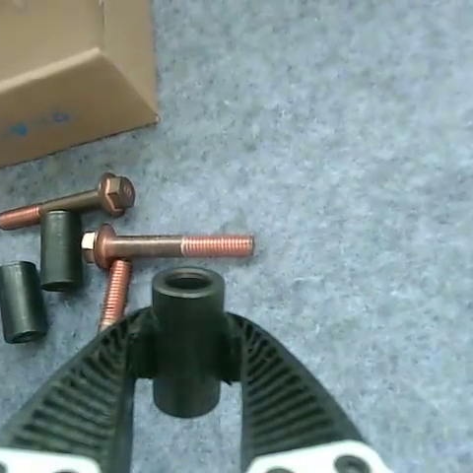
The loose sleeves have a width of 2 cm.
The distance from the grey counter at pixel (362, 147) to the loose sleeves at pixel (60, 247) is 14 cm.
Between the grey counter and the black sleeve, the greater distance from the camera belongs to the grey counter.
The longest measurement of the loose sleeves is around 4 cm.
